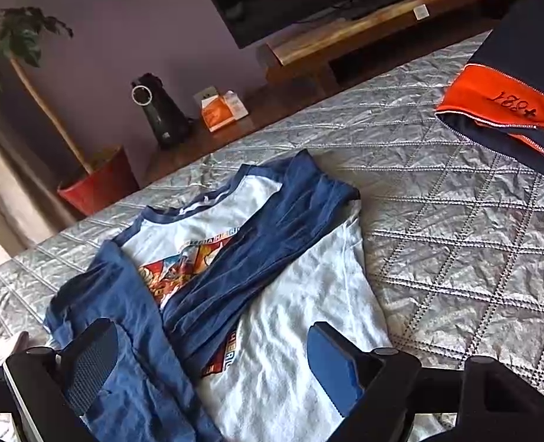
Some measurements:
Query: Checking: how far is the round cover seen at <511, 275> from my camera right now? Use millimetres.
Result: about 282 mm
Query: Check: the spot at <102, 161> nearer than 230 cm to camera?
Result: yes
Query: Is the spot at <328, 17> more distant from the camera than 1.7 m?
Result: no
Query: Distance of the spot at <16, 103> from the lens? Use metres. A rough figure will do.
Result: about 1.24 m
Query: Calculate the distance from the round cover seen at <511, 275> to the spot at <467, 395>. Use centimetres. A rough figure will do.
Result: about 25 cm
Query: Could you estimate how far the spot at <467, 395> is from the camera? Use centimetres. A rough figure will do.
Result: about 7 cm
